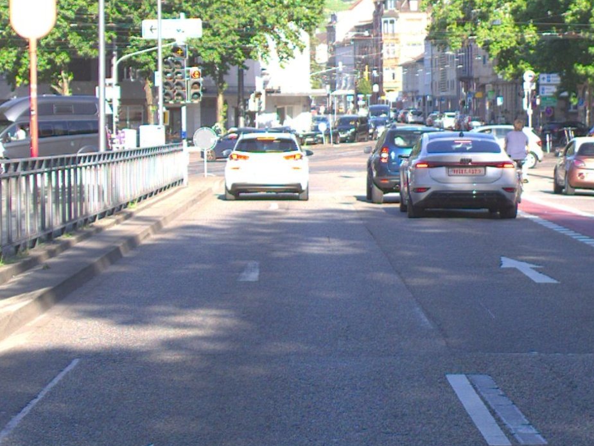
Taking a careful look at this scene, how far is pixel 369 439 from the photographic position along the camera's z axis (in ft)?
36.3

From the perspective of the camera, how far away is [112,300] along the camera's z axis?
20.0m

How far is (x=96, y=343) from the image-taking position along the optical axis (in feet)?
52.1

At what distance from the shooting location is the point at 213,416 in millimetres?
11817

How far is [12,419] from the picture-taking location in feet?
38.4

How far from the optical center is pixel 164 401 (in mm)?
12514

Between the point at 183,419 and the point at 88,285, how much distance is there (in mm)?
9329

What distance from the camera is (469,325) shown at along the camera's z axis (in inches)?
678

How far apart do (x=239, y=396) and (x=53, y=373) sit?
5.75 feet

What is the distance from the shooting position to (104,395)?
1294 centimetres

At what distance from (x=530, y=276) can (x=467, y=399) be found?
11.1 metres

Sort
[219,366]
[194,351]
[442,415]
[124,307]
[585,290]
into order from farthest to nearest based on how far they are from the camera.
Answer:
[585,290], [124,307], [194,351], [219,366], [442,415]

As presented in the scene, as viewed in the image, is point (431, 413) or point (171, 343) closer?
point (431, 413)

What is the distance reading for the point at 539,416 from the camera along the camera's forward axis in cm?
1193

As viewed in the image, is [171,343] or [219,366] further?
[171,343]

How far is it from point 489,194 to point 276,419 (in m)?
25.6

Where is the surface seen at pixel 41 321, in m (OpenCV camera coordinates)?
(-2.00, 0.76, 17.29)

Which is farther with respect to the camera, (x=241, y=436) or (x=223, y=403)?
(x=223, y=403)

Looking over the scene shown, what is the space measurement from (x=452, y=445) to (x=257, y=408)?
5.75 ft

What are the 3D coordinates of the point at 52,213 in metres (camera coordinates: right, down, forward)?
(-2.65, -0.10, 23.89)

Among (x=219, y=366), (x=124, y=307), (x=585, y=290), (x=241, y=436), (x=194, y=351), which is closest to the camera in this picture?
(x=241, y=436)

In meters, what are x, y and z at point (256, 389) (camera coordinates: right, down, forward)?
(-0.24, 0.98, 13.16)

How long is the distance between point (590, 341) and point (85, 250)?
10363 millimetres
